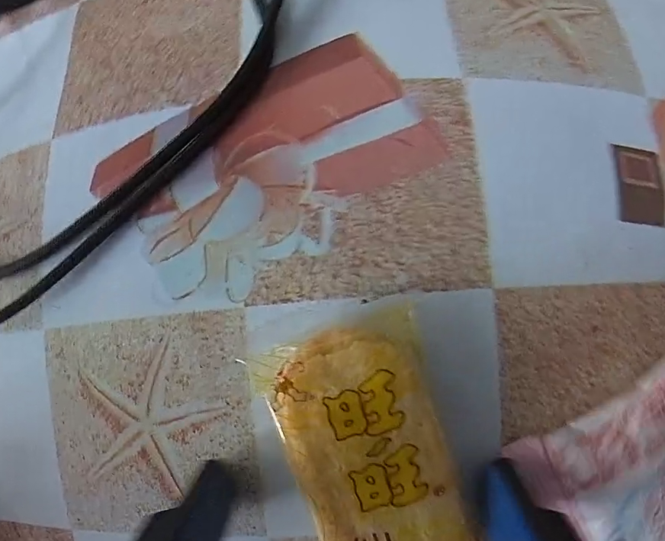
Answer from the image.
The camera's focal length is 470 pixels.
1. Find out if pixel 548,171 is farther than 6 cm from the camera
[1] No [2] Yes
[2] Yes
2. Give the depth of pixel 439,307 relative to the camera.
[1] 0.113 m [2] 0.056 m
[1] 0.113 m
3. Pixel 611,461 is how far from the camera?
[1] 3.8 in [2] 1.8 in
[1] 3.8 in
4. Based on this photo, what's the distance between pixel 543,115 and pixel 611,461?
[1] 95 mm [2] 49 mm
[1] 95 mm
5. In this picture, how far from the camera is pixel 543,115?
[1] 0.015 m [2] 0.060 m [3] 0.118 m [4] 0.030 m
[3] 0.118 m
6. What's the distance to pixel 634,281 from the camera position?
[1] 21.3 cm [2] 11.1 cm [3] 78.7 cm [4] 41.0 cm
[2] 11.1 cm
